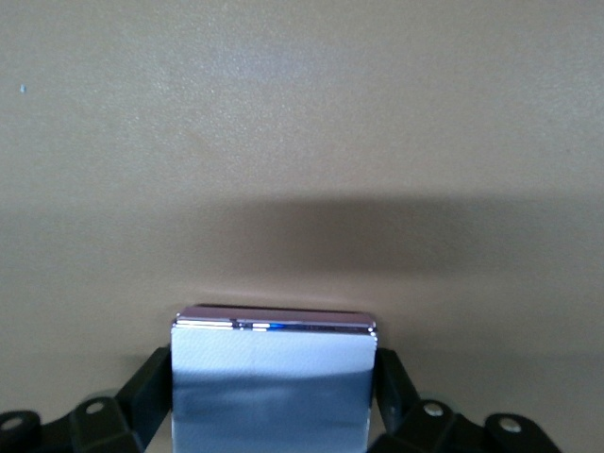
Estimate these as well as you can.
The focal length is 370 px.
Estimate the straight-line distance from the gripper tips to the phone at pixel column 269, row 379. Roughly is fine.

around 0.03 meters

